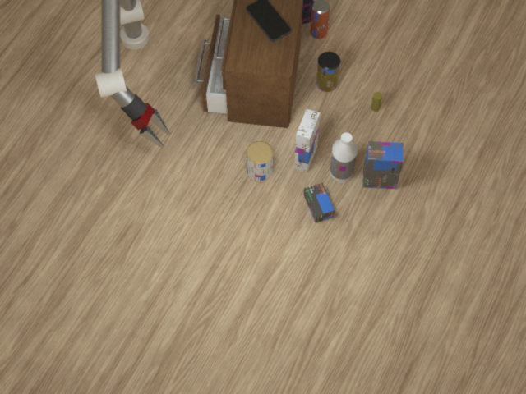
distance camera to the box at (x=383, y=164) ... 262 centimetres
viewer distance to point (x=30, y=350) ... 253 centimetres
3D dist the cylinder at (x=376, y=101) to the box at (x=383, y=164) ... 27 centimetres
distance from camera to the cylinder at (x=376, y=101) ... 281 centimetres
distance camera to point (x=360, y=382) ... 248 centimetres
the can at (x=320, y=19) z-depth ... 289 centimetres
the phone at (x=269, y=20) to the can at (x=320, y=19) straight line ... 27 centimetres
